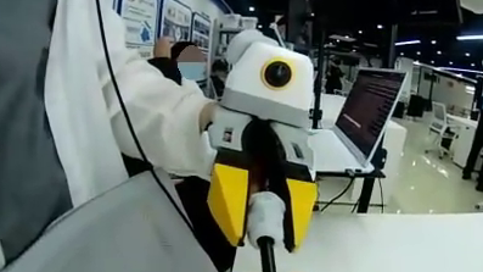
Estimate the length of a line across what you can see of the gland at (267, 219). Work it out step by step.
True size: about 1.8 cm
Edges: (247, 219), (283, 220)
Size in the image = sqrt((283 - 247)^2 + (220 - 219)^2) = 36 px
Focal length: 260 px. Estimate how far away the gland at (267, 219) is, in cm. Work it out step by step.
Depth = focal length * true size / size in the image = 260 * 1.8 / 36 = 13.0 cm
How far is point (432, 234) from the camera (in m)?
0.577
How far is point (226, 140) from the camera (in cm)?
17.6
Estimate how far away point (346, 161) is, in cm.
61.2
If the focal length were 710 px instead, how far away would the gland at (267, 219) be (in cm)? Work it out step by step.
Depth = focal length * true size / size in the image = 710 * 1.8 / 36 = 35.5 cm
